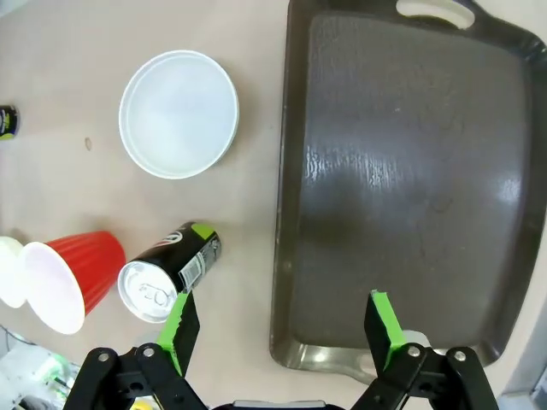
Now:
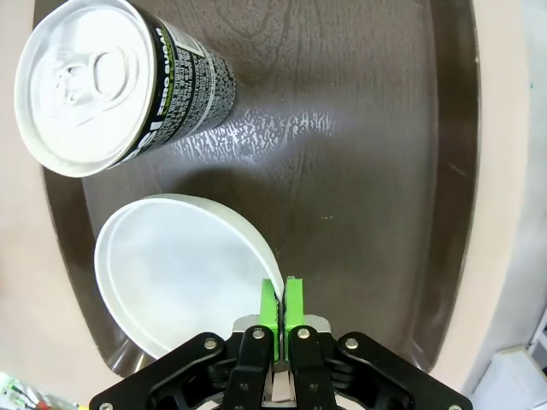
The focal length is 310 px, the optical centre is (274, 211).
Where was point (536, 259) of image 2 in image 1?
out of view
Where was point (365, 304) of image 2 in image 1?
[468, 306]
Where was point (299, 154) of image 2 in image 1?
[456, 206]
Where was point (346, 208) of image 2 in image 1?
[473, 242]
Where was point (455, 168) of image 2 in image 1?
[531, 223]
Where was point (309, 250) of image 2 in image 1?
[448, 267]
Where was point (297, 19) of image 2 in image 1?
[467, 123]
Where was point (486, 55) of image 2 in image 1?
out of view
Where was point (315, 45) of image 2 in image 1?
[474, 142]
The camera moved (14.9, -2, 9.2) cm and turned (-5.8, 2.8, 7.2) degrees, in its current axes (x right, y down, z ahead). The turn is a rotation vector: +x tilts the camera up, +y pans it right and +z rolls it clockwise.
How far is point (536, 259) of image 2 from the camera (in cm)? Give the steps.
Match in image 1: out of view, so can't triangulate
Depth ≈ 118.1 cm
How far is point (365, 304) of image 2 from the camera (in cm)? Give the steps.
Match in image 1: (468, 306)
Lens distortion: too large to triangulate
Depth ≈ 22.1 cm
